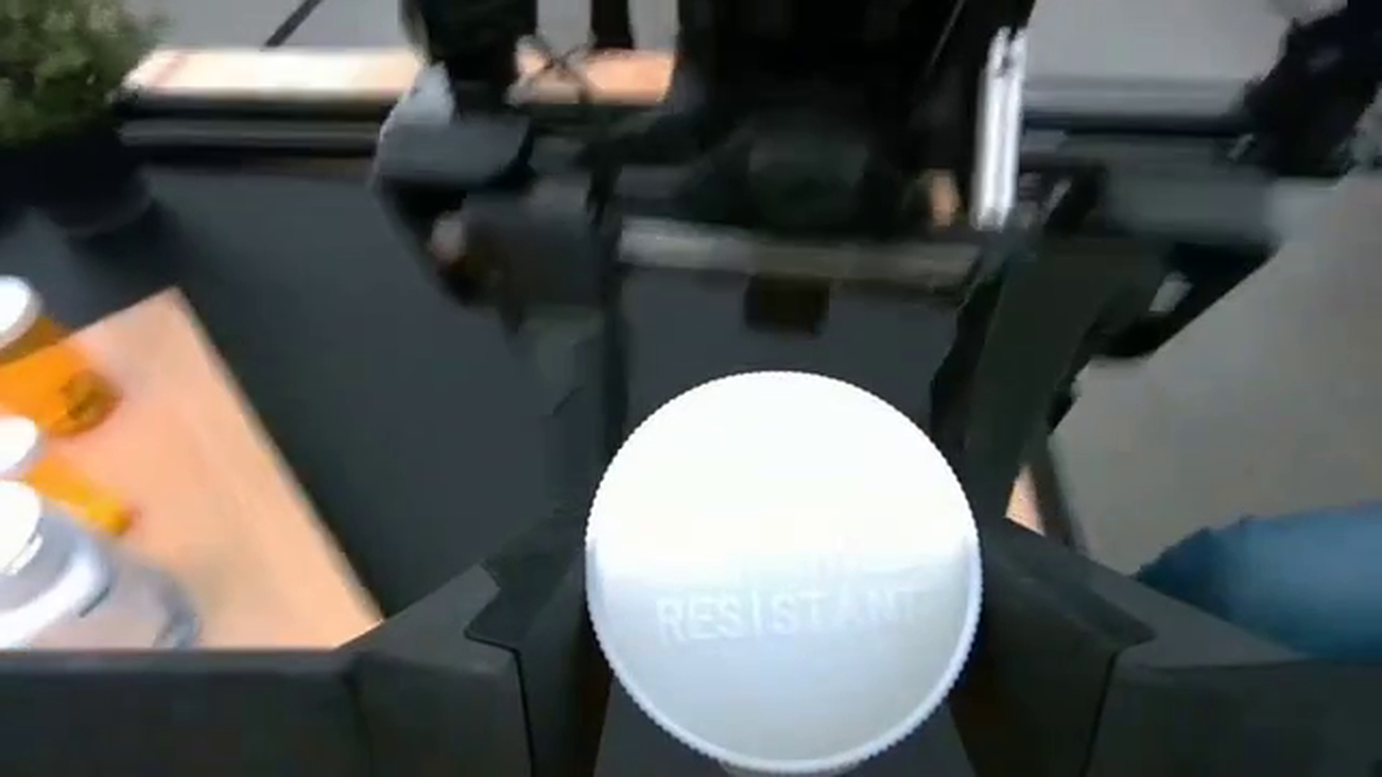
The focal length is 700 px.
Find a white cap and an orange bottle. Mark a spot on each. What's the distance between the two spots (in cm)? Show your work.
White cap: pixel (784, 536), depth ≈ 7.6 cm
Orange bottle: pixel (55, 389), depth ≈ 32.8 cm
Gap in the image plane ≈ 31.4 cm
Depth gap = 32.8 − 7.6 = 25.2 cm
Straight-line distance = √(gap in the image plane² + depth gap²) = √(31.4² + 25.2²) = 40.3 cm
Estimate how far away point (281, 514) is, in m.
0.314
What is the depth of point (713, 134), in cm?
14.7
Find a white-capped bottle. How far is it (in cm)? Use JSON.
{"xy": [89, 601], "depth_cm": 23.3}
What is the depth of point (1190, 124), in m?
0.554
